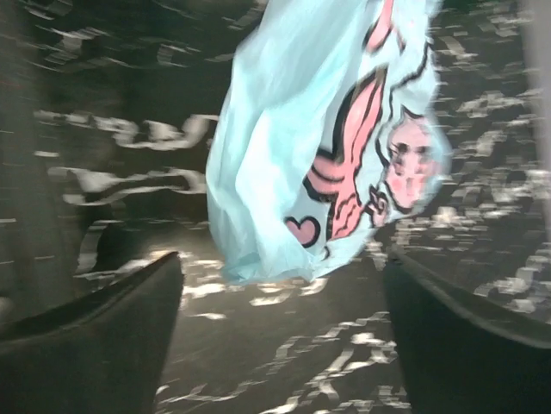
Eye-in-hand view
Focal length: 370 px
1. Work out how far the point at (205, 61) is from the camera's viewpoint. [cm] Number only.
31.6
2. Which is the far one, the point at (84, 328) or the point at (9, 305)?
point at (9, 305)
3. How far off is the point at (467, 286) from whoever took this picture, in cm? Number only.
48.8
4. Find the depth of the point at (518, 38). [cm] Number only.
57.0
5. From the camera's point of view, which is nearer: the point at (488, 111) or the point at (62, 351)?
point at (62, 351)
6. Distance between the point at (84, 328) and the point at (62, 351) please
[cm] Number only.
0.8
